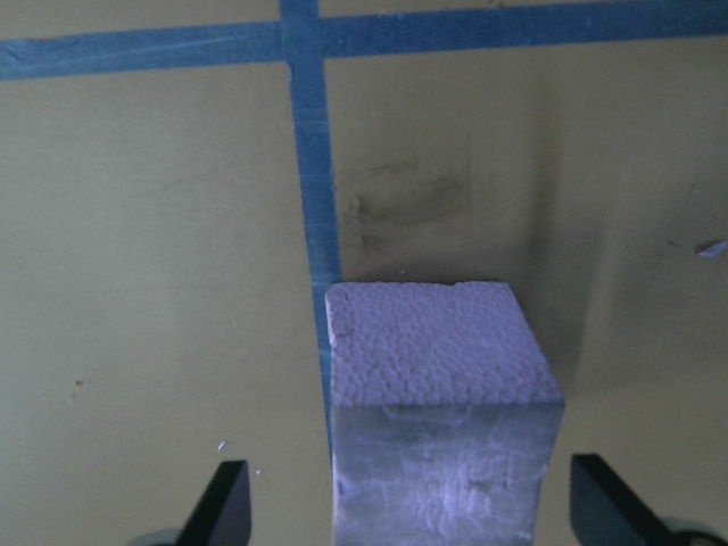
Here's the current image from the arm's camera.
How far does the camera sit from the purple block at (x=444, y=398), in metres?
Depth: 0.130 m.
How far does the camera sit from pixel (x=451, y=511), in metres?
Depth: 0.143 m.
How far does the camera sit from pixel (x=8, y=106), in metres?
Depth: 0.144 m.
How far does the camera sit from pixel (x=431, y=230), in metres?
Depth: 0.166 m.
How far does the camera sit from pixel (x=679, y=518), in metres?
Depth: 0.239 m.
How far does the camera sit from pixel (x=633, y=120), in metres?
Depth: 0.152 m.
